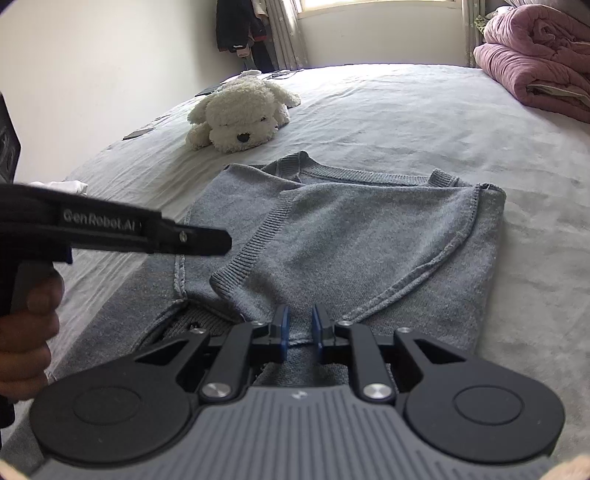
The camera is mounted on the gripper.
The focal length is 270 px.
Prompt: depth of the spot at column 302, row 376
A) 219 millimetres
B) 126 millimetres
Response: B

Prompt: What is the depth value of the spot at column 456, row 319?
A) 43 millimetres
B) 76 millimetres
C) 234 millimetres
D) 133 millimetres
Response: D

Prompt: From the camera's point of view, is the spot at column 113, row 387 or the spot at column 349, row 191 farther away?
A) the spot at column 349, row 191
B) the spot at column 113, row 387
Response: A

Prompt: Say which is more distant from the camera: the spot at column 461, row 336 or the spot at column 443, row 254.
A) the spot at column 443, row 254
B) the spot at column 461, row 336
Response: A

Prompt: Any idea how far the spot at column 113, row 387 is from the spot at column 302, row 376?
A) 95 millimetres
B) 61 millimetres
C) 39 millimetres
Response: A

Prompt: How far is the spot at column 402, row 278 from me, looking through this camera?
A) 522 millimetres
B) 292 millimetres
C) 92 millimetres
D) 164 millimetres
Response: D

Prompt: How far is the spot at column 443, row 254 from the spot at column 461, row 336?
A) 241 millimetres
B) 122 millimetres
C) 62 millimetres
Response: C

